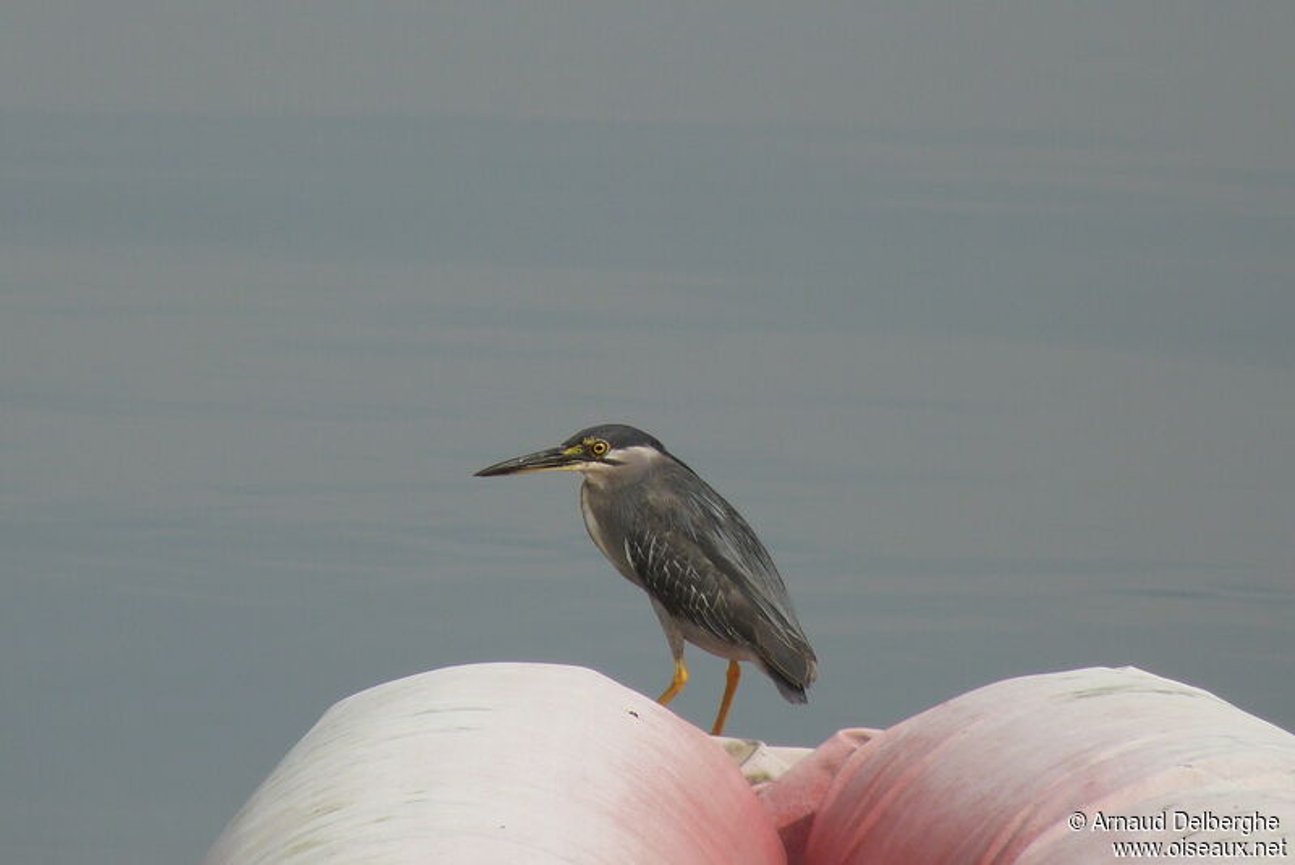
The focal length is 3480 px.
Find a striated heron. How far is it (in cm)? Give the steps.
Position in the image: (683, 554)
Edge pixels: (573, 438), (803, 700)
Size in the image = sqrt((803 - 573)^2 + (700 - 438)^2) = 349 px
Real size: about 20.5 cm
Distance = focal length * real size / size in the image = 3480 * 20.5 / 349 = 204.4 cm
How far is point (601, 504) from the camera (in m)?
2.068
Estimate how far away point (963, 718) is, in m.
1.390
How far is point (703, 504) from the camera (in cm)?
205.3
